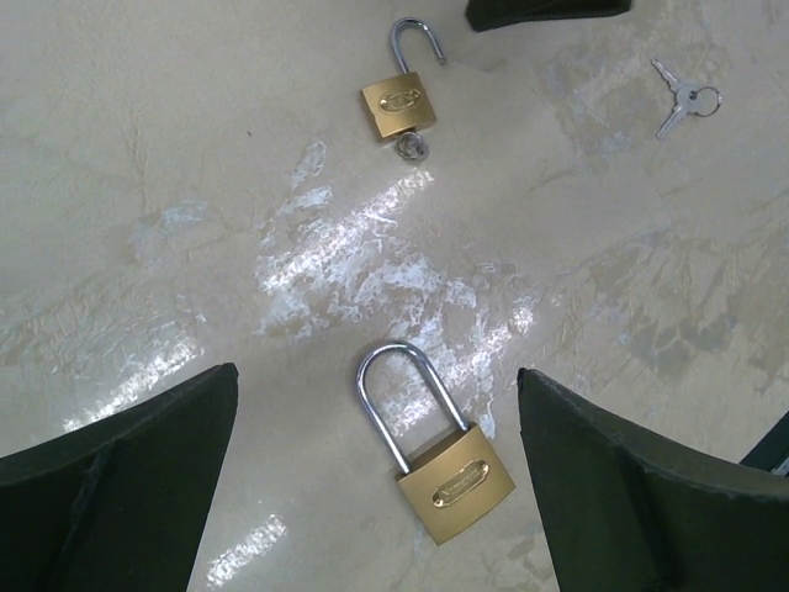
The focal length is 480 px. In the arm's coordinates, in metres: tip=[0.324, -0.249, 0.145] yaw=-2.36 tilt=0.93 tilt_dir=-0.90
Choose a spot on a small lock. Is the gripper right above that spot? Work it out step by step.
Small lock: at (398, 104)
Where the gripper would land: (348, 360)
Offset right in the picture ≈ 0.025 m
Offset up in the picture ≈ 0.147 m
Picture right, in the arm's axes = (cos(yaw), sin(yaw)) = (cos(-2.36), sin(-2.36)) = (-0.710, -0.704)
Picture up, in the arm's axes = (-sin(yaw), cos(yaw)) = (0.704, -0.710)
Move = offset right * picture right + offset up * picture up = 0.025 * (-0.710, -0.704) + 0.147 * (0.704, -0.710) = (0.086, -0.122) m
Goal = tip + move = (0.324, -0.249) + (0.086, -0.122) = (0.410, -0.371) m
Length of the move = sqrt(0.086^2 + (-0.122)^2) = 0.149 m
Lined up (within 0.02 m)? 0.149 >= 0.02, so no
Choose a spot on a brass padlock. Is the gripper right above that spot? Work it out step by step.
Brass padlock: at (453, 484)
Where the gripper would land: (348, 360)
Offset right in the picture ≈ 0.059 m
Offset up in the picture ≈ -0.068 m
Picture right, in the arm's axes = (cos(yaw), sin(yaw)) = (cos(-2.36), sin(-2.36)) = (-0.710, -0.704)
Picture up, in the arm's axes = (-sin(yaw), cos(yaw)) = (0.704, -0.710)
Move = offset right * picture right + offset up * picture up = 0.059 * (-0.710, -0.704) + (-0.068) * (0.704, -0.710) = (-0.090, 0.007) m
Goal = tip + move = (0.324, -0.249) + (-0.090, 0.007) = (0.234, -0.242) m
Length of the move = sqrt((-0.090)^2 + 0.007^2) = 0.090 m
Lined up (within 0.02 m)? 0.090 >= 0.02, so no
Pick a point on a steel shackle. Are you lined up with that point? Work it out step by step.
Steel shackle: at (417, 357)
Where the gripper would land: (348, 360)
Offset right in the picture ≈ 0.039 m
Offset up in the picture ≈ 0.002 m
Picture right, in the arm's axes = (cos(yaw), sin(yaw)) = (cos(-2.36), sin(-2.36)) = (-0.710, -0.704)
Picture up, in the arm's axes = (-sin(yaw), cos(yaw)) = (0.704, -0.710)
Move = offset right * picture right + offset up * picture up = 0.039 * (-0.710, -0.704) + 0.002 * (0.704, -0.710) = (-0.026, -0.029) m
Goal = tip + move = (0.324, -0.249) + (-0.026, -0.029) = (0.298, -0.278) m
Length of the move = sqrt((-0.026)^2 + (-0.029)^2) = 0.039 m
Lined up (within 0.02 m)? 0.039 >= 0.02, so no
